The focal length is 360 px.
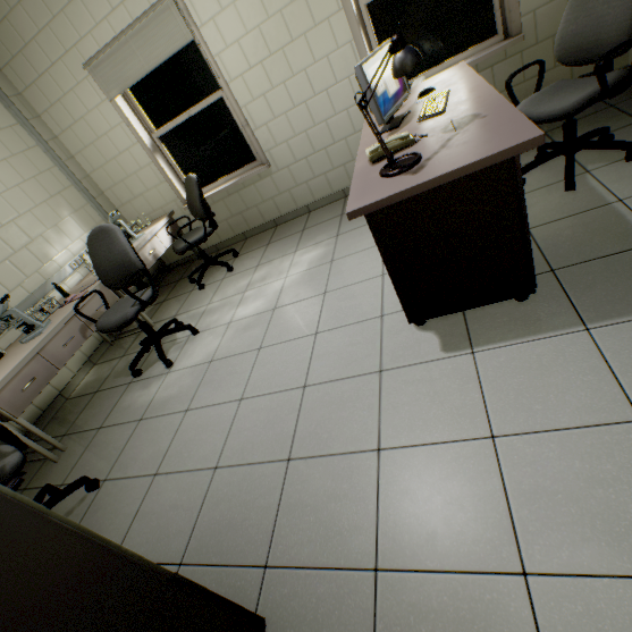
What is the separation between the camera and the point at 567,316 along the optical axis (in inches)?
71.0

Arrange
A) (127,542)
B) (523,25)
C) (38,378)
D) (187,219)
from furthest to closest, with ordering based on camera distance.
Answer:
(187,219)
(523,25)
(38,378)
(127,542)

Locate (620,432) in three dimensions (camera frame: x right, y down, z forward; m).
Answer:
(1.11, 0.43, 1.32)

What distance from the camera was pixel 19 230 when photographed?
3.88 m

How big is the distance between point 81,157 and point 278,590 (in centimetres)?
538

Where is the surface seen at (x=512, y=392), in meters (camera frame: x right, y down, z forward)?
(0.88, 0.35, 1.63)

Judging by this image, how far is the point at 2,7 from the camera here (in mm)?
3837

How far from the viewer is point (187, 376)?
3033 millimetres

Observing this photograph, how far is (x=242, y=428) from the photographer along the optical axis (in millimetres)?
2244

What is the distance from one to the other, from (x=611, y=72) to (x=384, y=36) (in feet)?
6.80

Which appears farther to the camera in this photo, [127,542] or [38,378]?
[38,378]

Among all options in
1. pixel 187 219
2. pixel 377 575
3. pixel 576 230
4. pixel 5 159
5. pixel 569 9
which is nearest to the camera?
pixel 377 575

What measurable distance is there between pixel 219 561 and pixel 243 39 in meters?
4.39

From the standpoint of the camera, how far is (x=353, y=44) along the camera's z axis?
3.61 m

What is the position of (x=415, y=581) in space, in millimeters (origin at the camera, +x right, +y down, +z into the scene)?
(352, 942, 1242)

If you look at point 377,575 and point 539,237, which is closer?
point 377,575

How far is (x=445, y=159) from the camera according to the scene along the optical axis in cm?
165

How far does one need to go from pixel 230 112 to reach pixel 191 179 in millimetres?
917

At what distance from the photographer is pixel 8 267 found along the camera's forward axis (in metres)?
3.68

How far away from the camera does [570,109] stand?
2.32 meters

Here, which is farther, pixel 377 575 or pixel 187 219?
pixel 187 219

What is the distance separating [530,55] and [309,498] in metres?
4.22

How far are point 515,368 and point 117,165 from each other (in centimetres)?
509
